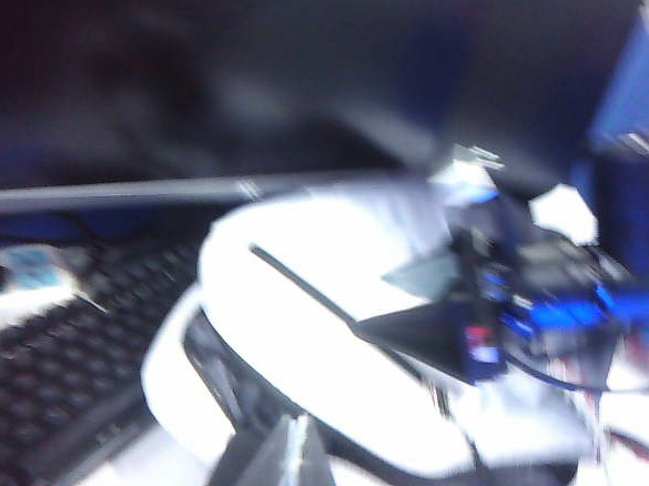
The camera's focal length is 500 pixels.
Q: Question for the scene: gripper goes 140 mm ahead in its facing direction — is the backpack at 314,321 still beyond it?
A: yes
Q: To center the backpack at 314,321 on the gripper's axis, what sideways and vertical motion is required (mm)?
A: left: 18 mm, then down: 185 mm
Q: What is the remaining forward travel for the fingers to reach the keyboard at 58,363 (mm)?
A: 211 mm
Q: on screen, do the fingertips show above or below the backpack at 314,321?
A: below
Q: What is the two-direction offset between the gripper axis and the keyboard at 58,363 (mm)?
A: left: 206 mm, then down: 195 mm
